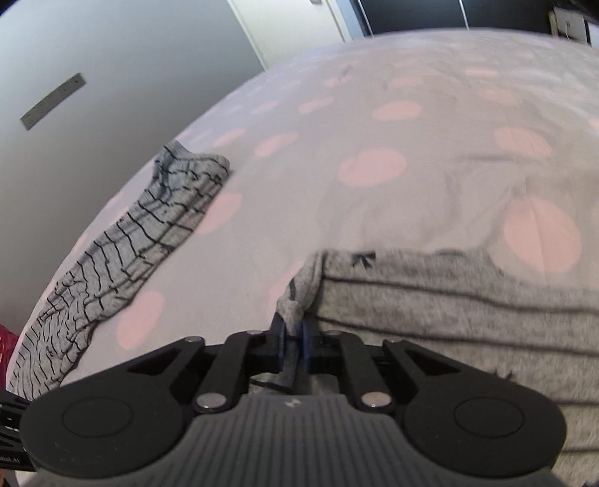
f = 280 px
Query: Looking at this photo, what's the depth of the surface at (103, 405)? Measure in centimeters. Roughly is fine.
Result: ~5 cm.
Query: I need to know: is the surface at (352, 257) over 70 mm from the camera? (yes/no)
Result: Yes.
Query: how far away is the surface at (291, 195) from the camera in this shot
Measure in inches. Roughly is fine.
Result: ~11 in.
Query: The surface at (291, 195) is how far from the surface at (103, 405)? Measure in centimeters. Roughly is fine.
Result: ~25 cm.
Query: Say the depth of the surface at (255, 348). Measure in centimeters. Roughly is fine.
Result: ~9 cm.
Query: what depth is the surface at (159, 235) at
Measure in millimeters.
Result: ~297 mm.
